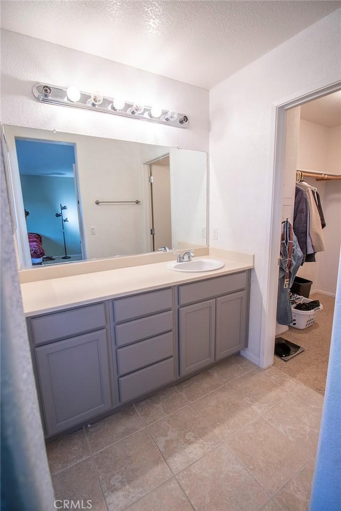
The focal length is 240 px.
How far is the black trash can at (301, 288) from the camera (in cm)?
284.8
